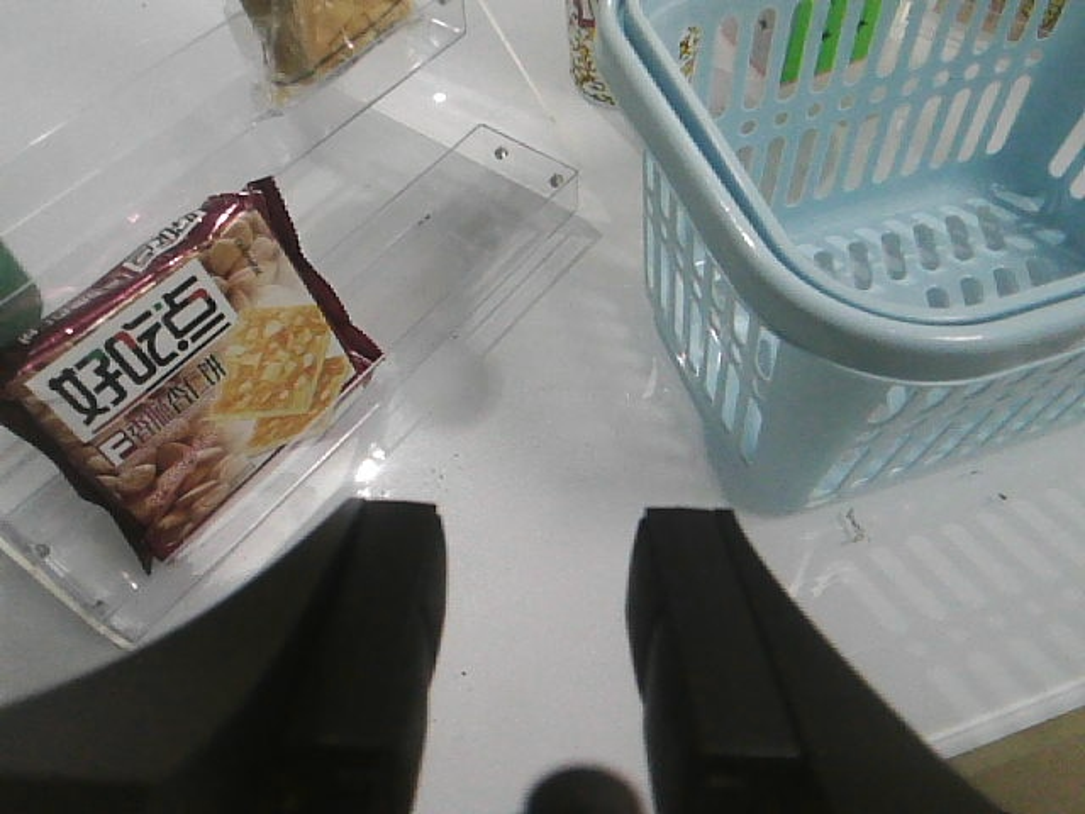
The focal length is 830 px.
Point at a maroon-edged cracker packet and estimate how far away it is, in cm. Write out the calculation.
Position in the image: (212, 351)
Opposite edges: (61, 471), (320, 276)
Apparent size = √((320 − 61)² + (471 − 276)²) = 324 px
Actual size ≈ 13.7 cm
Depth = focal length × actual size ÷ apparent size = 830 × 13.7 ÷ 324 = 35.1 cm
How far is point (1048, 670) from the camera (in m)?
0.364
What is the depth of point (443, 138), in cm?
57.6
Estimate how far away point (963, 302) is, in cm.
47.1
